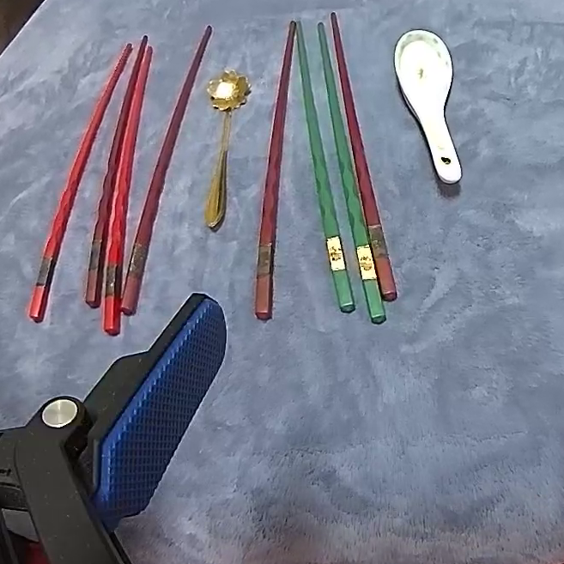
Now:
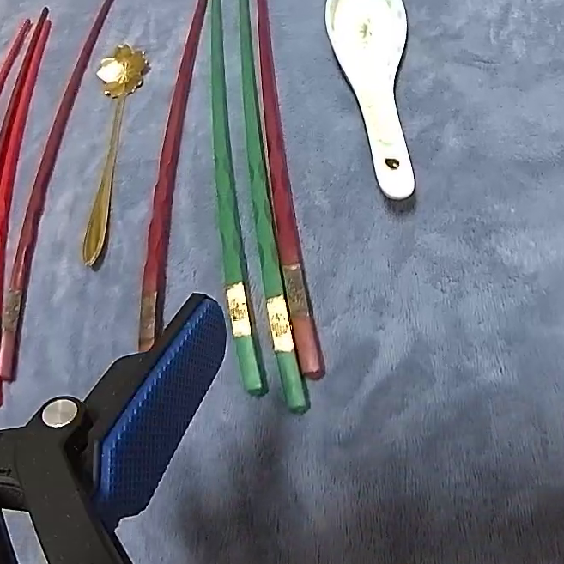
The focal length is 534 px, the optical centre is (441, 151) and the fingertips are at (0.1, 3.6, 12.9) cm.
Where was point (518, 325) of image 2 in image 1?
[528, 268]
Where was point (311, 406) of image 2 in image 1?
[386, 318]
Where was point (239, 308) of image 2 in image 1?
[336, 252]
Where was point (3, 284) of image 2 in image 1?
[124, 242]
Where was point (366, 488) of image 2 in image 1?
[425, 369]
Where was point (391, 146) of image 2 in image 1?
[444, 149]
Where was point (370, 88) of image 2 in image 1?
[427, 113]
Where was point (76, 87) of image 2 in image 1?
[186, 101]
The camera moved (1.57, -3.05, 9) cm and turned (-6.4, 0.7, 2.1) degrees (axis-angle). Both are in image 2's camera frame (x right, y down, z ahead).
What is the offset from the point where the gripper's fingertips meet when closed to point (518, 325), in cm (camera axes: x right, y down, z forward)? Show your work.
Same point in image 1: (528, 268)
Lens distortion: small
Without the rotation = (528, 268) rotated by (6.4, -0.7, -2.1) degrees = (523, 204)
Disparity in y = 204 - 325 = -121 px
Pixels from centre = 204 - 151 = 53 px
Depth = (focal length × move down - pixels from centre × move ahead) / disparity = (534 × (-3.05) - 53 × 9) / (-121) = (-1628.7 - 477) / (-121) = -2105.7 / (-121) = 17.4 cm
Right of the camera ≈ 2.6 cm
Down from the camera ≈ 5.9 cm
Offset = (right, down, depth) - fingertips = (2.6, 5.9, 17.4) - (0.1, 3.6, 12.9) = (2.5, 2.3, 4.5) cm
Would closing now pinch that exact spot? no
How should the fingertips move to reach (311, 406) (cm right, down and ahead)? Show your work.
Same point in image 1: (386, 318)
Lens distortion: too large to triangulate
Depth ≈ 15.4 cm
Right of the camera ≈ -4.2 cm
Down from the camera ≈ 8.2 cm
Offset = (right, down, depth) - fingertips = (-4.2, 8.2, 15.4) - (0.1, 3.6, 12.9) = (-4.3, 4.6, 2.5) cm
Would closing now pinch that exact spot? no
